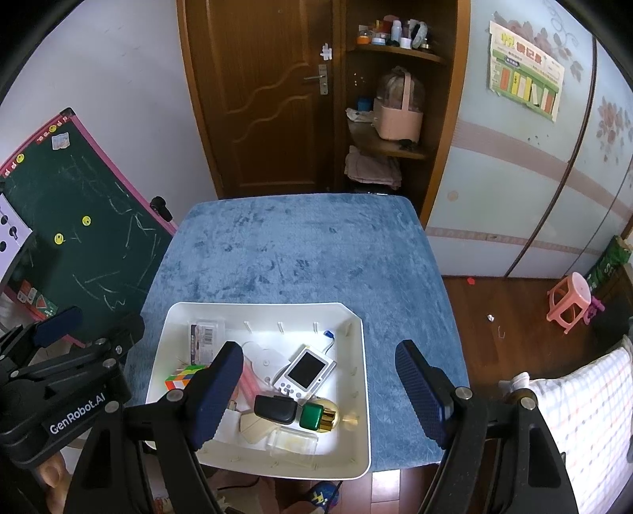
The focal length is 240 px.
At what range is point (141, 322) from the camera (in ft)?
0.414

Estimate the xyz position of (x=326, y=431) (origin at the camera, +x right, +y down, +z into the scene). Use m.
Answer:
(0.008, 0.210, 0.291)

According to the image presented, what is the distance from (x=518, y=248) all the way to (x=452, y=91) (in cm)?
98.3

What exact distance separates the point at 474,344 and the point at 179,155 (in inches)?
73.13

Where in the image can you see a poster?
(524, 84)

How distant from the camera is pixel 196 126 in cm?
111.6

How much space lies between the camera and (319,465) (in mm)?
275

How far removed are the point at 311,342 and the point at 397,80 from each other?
930 mm

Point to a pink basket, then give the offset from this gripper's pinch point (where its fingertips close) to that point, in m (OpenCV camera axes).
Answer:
(397, 118), offset (0.294, -0.656, 0.624)

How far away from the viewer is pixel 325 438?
0.991 ft

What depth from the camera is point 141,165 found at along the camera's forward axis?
775mm

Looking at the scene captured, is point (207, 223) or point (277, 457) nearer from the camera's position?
point (277, 457)

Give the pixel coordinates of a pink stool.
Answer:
[569,304]

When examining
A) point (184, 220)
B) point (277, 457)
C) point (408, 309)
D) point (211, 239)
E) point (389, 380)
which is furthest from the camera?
point (184, 220)

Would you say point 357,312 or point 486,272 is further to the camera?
point 486,272

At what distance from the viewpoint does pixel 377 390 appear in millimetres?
345

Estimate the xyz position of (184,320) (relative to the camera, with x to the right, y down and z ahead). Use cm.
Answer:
(-23.7, 7.1, 37.5)

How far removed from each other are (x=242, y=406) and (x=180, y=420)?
32.0 centimetres

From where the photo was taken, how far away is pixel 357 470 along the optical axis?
22.8cm

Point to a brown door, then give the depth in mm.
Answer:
(273, 95), 1045 mm

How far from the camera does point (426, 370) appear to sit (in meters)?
0.086
